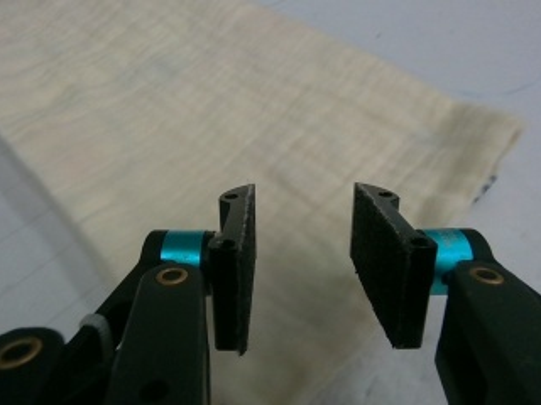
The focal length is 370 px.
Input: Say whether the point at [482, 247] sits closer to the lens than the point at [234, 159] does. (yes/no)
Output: Yes.
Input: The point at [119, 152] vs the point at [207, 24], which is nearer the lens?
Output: It looks like the point at [119, 152] is nearer.
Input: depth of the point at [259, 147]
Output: Roughly 153 millimetres from the viewpoint.
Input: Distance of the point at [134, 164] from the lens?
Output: Around 148 millimetres.
